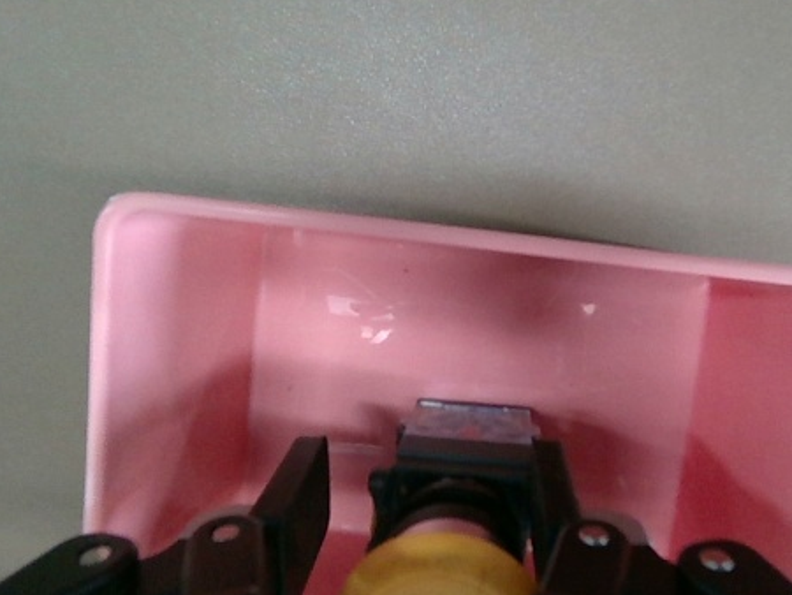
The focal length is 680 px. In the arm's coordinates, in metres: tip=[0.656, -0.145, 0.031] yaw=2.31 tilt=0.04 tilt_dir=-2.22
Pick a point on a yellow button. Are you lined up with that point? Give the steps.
Yellow button: pixel (425, 590)
Where the gripper would land: (433, 479)
Gap right in the picture ~ 0.001 m
Gap up in the picture ~ 0.000 m
Picture right, in the arm's axes = (cos(yaw), sin(yaw)) = (cos(2.31), sin(2.31)) = (-0.674, 0.739)
Picture up, in the arm's axes = (-sin(yaw), cos(yaw)) = (-0.739, -0.674)
Move = gap right * picture right + gap up * picture up = 0.001 * (-0.674, 0.739) + 0.000 * (-0.739, -0.674) = (-0.001, 0.001) m
New position = tip + move = (0.656, -0.145) + (-0.001, 0.001) = (0.655, -0.144) m
Distance to move = sqrt((-0.001)**2 + 0.001**2) = 0.001 m
Lined up (within 0.02 m)? 0.001 < 0.02, so yes
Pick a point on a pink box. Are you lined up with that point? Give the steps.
Pink box: pixel (703, 386)
Where the gripper would land: (433, 479)
Gap right in the picture ~ 0.074 m
Gap up in the picture ~ 0.013 m
Picture right, in the arm's axes = (cos(yaw), sin(yaw)) = (cos(2.31), sin(2.31)) = (-0.674, 0.739)
Picture up, in the arm's axes = (-sin(yaw), cos(yaw)) = (-0.739, -0.674)
Move = gap right * picture right + gap up * picture up = 0.074 * (-0.674, 0.739) + 0.013 * (-0.739, -0.674) = (-0.059, 0.046) m
New position = tip + move = (0.656, -0.145) + (-0.059, 0.046) = (0.597, -0.099) m
Distance to move = sqrt((-0.059)**2 + 0.046**2) = 0.075 m
Lined up (within 0.02 m)? 0.075 >= 0.02, so no
